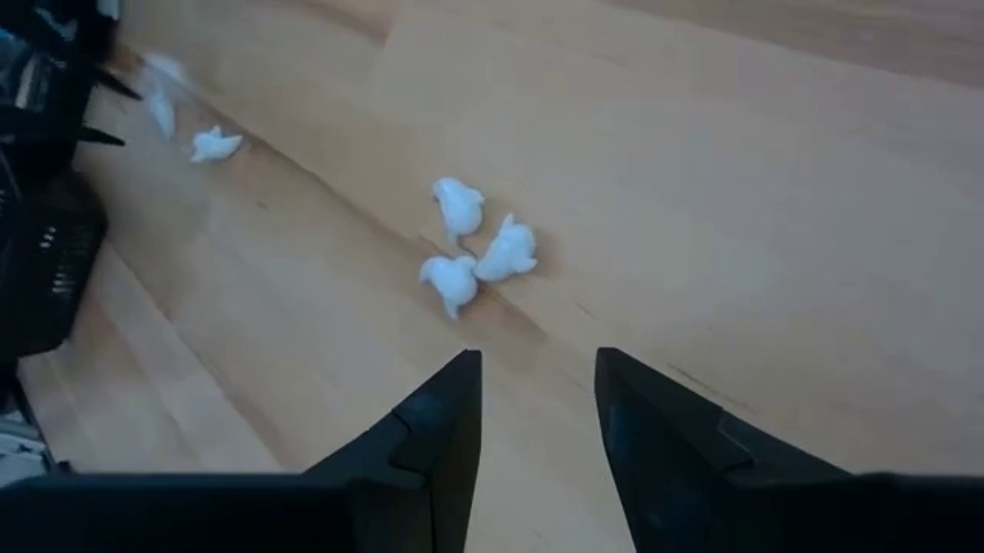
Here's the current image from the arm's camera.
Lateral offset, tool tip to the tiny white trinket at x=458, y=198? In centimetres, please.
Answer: left by 2.5 cm
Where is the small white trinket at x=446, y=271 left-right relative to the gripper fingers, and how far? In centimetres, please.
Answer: left by 3.0 cm
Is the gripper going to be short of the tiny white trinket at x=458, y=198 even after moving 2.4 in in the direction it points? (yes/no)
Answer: yes
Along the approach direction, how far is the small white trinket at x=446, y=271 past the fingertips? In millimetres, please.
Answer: around 84 mm
